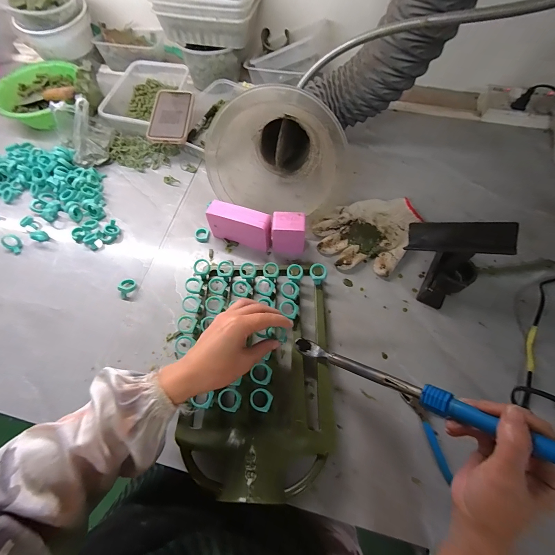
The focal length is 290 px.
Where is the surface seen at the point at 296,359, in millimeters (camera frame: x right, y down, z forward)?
(27, 119, 409)

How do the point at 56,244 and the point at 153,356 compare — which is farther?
the point at 56,244

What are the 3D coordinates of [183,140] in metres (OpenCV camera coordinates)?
(-0.191, -0.276, 0.593)

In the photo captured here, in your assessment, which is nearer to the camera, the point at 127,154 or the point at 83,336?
the point at 83,336

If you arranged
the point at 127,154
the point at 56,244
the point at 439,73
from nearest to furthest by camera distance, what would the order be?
the point at 56,244 → the point at 127,154 → the point at 439,73

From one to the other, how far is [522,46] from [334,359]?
0.85 m

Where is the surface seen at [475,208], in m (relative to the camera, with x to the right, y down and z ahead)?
(0.380, -0.131, 0.574)

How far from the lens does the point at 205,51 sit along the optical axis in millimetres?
691

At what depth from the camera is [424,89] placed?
779 millimetres

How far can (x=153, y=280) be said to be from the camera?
1.634ft

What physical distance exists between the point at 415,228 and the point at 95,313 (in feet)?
1.79

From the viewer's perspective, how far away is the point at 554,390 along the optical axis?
437 mm

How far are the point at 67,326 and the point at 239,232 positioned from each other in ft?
1.08

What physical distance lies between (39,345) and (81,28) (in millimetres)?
764

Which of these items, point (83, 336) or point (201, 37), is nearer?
point (83, 336)

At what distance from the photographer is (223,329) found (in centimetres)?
31.7

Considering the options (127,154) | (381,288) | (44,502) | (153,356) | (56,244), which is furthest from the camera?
(127,154)

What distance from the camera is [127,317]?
18.39 inches

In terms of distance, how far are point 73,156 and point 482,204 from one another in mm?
830

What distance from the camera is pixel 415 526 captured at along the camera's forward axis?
339mm

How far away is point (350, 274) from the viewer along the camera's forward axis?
50.3cm

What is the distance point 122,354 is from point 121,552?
25.3 centimetres

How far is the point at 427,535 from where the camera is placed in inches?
13.07
